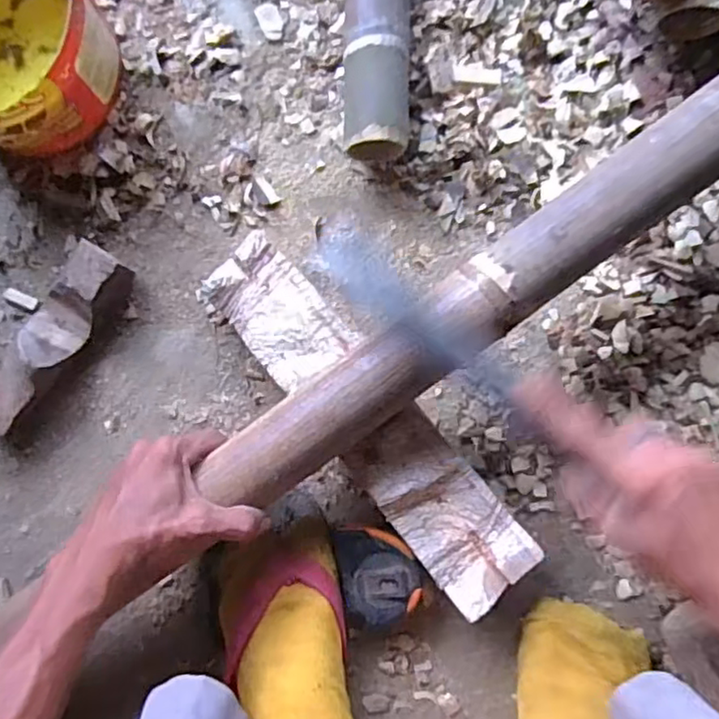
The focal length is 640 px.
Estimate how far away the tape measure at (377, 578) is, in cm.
47.7
